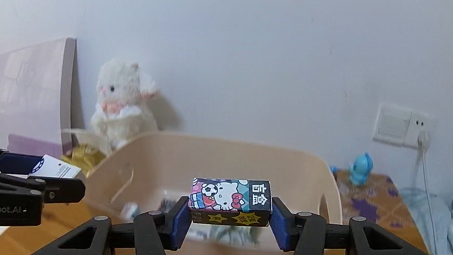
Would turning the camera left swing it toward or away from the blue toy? away from
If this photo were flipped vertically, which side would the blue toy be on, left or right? right
